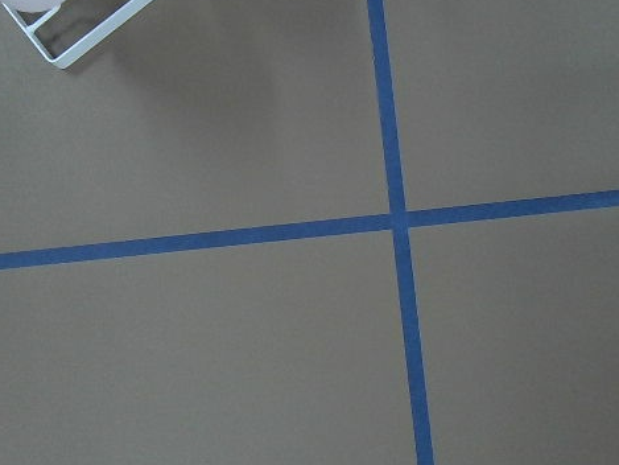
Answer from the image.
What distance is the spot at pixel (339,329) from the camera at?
That's 14.9 in.

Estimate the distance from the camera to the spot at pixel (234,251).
Estimated at 15.2 in.

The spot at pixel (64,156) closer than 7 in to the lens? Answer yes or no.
no

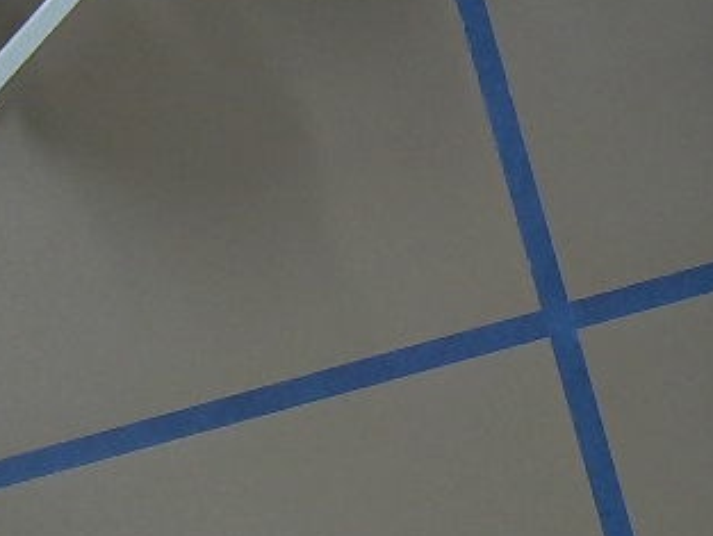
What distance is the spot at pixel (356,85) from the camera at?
That's 15.4 in.

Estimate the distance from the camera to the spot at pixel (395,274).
Estimated at 15.0 in.

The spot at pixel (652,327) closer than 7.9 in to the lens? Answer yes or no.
no

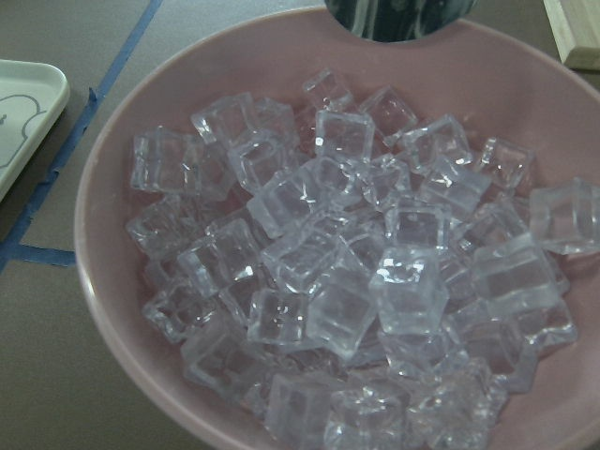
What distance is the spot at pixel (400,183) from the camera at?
That's 7.9 in.

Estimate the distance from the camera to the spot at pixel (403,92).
Estimated at 9.0 in.

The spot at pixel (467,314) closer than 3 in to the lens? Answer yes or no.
no

